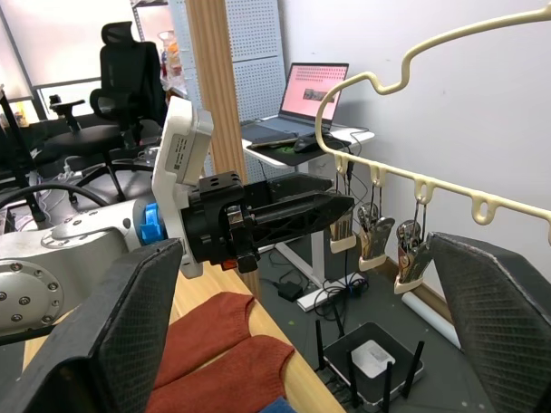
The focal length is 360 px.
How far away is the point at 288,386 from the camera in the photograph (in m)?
0.378

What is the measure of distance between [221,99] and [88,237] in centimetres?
29.1

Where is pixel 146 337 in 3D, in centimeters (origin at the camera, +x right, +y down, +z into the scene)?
(-2.8, 2.8, 7.6)

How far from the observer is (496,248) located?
8.2cm

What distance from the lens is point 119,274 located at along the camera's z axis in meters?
0.076

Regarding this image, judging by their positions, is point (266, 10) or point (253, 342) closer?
point (253, 342)

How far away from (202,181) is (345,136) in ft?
3.431

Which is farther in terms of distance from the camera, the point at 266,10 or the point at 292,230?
the point at 266,10

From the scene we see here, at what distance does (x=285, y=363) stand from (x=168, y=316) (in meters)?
0.346

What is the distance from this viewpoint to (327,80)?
4.397ft

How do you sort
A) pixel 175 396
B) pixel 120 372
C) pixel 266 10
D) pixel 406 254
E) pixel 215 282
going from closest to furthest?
pixel 120 372 → pixel 406 254 → pixel 175 396 → pixel 215 282 → pixel 266 10

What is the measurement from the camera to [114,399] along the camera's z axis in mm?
63

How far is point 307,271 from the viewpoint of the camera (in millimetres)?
1507

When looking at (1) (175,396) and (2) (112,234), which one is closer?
(2) (112,234)

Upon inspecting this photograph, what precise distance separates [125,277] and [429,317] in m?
1.382

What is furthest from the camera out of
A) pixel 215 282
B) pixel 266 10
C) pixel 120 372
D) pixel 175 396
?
pixel 266 10

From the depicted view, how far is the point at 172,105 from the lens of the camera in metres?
0.205

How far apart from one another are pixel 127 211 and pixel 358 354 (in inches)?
41.36

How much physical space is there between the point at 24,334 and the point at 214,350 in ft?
0.772

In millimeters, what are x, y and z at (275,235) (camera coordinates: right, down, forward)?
(0, 19, 239)

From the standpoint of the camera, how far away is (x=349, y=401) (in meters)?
1.014

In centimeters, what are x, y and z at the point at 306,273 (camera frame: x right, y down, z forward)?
(13.2, 28.5, 149.8)

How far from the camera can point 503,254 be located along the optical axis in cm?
7.9
